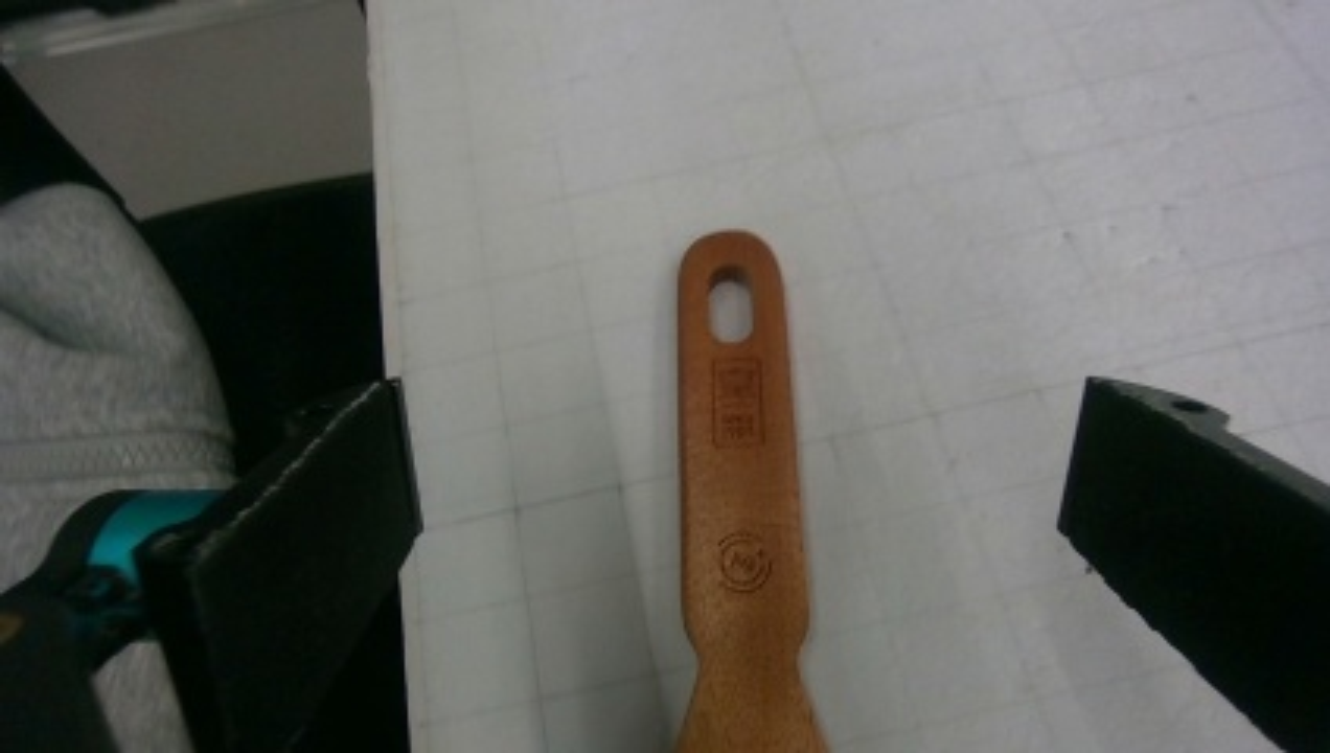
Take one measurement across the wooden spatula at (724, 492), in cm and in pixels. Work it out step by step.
Real size ≈ 2.3 cm
Endpoints: (682, 492), (798, 492)
Size in the image = 798 - 682 = 116 px
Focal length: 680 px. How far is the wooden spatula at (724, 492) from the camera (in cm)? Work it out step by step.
Distance from the camera = focal length * real size / size in the image = 680 * 2.3 / 116 = 13.5 cm
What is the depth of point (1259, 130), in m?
0.169
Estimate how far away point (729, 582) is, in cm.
13.2
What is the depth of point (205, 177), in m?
0.965
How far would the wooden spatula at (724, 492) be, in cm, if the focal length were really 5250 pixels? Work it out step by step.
Distance from the camera = focal length * real size / size in the image = 5250 * 2.3 / 116 = 104.1 cm
